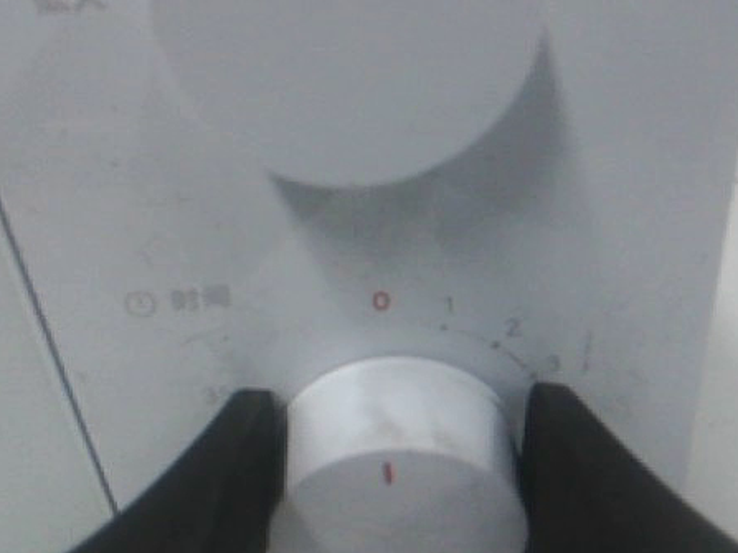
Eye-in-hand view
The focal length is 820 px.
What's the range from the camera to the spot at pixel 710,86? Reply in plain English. Somewhere near 9.8cm.
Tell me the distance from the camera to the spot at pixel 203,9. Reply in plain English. I'd say 7.5cm.
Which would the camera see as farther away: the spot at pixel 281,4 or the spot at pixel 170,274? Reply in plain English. The spot at pixel 170,274 is the more distant one.
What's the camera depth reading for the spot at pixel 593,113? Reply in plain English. The camera is 9.9cm from the spot at pixel 593,113.
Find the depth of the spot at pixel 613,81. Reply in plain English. The camera is 9.7cm from the spot at pixel 613,81.
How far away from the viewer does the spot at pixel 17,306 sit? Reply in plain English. About 11.5cm.
